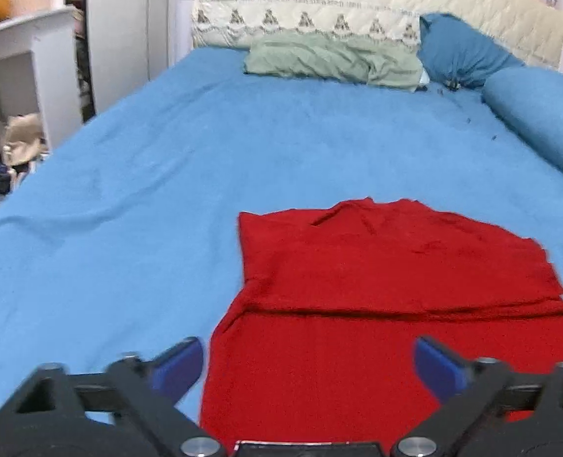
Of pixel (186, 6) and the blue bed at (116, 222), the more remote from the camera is pixel (186, 6).
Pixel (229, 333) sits 327 mm from the camera.
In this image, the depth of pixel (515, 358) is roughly 305 mm.
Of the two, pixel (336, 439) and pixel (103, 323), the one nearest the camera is pixel (336, 439).
